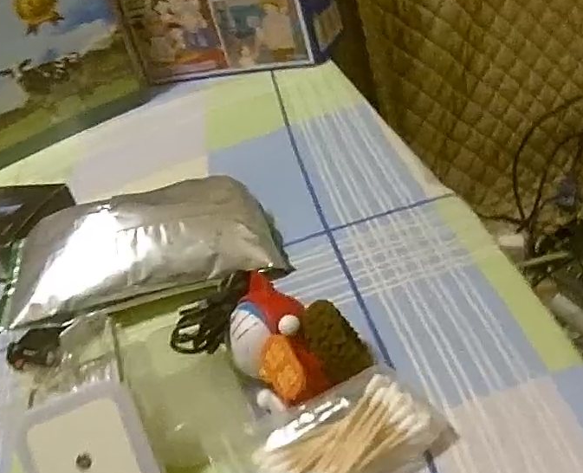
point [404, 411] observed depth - 27.9 centimeters
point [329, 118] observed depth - 58.9 centimeters
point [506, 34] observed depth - 80.8 centimeters
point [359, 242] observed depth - 42.8 centimeters
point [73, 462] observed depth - 27.8 centimeters
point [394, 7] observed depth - 77.0 centimeters
